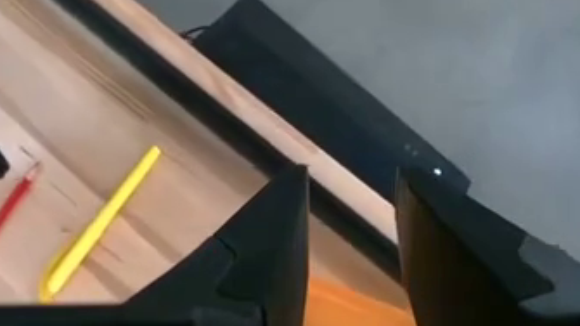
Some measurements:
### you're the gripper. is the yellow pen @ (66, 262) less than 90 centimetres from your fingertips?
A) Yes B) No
A

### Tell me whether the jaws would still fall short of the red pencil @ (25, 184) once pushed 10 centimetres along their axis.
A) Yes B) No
A

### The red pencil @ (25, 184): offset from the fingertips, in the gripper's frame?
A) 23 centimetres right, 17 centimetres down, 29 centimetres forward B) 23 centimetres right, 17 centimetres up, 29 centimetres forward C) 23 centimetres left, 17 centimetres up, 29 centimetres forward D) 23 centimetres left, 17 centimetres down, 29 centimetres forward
D

